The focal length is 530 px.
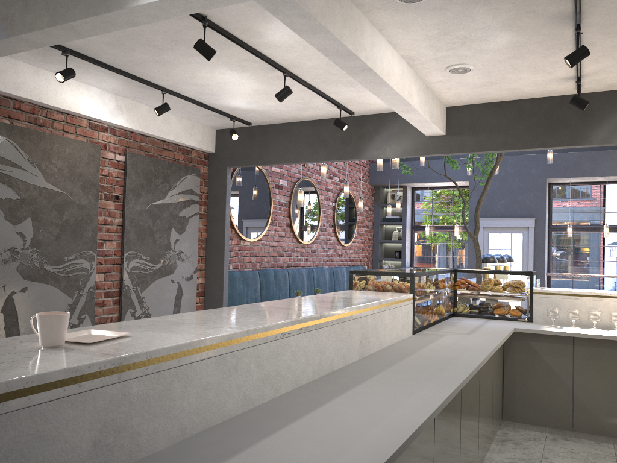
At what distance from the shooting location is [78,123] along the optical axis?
5.22 meters

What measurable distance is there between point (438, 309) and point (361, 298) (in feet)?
4.87

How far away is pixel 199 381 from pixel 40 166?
3870mm

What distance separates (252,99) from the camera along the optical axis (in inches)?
218

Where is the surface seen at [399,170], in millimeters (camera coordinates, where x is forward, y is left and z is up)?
(10903, -1850, 1351)

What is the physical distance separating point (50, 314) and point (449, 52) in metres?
3.56

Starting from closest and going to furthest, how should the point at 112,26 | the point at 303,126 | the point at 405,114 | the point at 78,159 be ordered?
1. the point at 112,26
2. the point at 405,114
3. the point at 78,159
4. the point at 303,126

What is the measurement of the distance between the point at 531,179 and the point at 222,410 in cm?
1029

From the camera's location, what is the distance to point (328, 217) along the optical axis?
1038 cm

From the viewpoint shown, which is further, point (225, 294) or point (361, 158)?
point (225, 294)

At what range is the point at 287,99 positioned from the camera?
217 inches

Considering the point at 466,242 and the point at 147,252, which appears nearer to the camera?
the point at 147,252

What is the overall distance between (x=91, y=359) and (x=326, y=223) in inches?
354

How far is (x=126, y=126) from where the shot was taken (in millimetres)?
5644

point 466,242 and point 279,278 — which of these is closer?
point 279,278

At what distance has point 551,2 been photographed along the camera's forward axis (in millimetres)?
3267

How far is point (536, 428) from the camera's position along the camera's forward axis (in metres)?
4.41

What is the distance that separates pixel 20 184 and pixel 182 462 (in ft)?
13.0

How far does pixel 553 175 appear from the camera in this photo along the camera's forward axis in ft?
34.7

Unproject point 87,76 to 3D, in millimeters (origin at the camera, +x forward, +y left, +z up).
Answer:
(4949, 2045, 1478)

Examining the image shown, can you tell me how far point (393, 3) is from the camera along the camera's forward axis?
3336mm

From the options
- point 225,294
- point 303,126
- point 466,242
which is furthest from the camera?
point 466,242

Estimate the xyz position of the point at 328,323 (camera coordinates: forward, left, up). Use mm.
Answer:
(2595, -98, -422)
